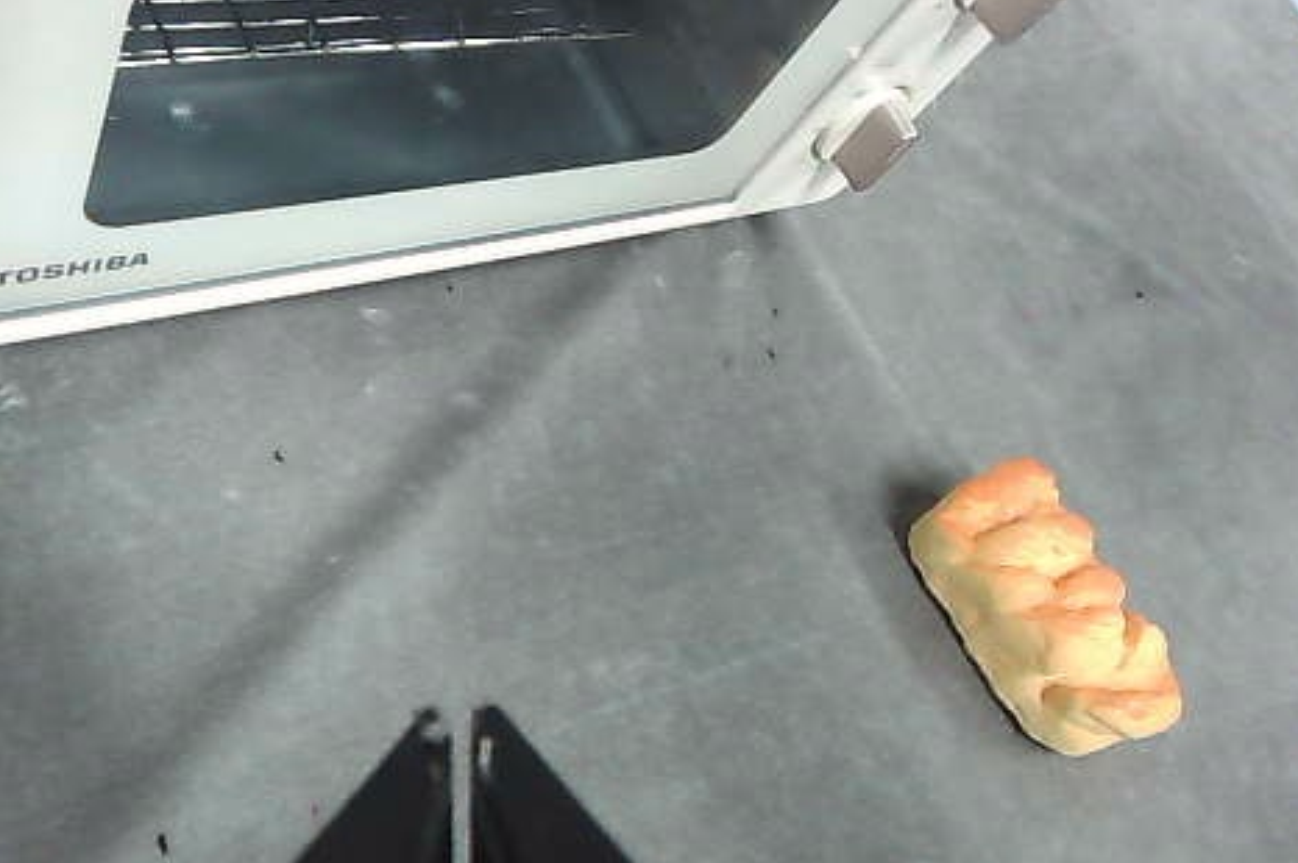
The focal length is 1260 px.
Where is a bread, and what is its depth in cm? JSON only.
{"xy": [1076, 666], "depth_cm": 42.7}
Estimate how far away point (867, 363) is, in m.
0.525
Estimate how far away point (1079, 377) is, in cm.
57.8
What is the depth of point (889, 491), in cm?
49.3
